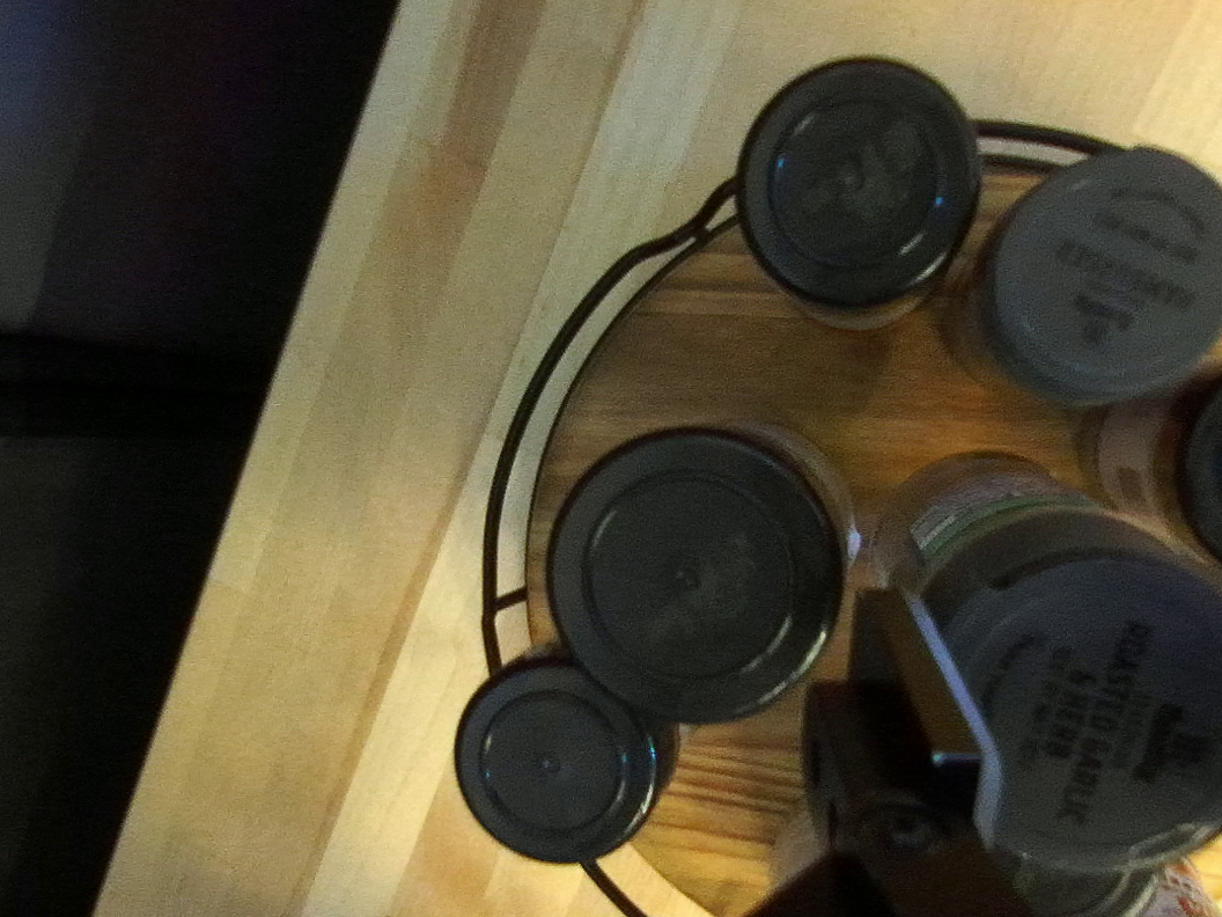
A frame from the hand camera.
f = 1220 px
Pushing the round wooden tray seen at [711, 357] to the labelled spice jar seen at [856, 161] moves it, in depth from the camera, closer
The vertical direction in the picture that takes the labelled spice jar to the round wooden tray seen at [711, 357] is down.
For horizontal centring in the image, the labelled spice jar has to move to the left.
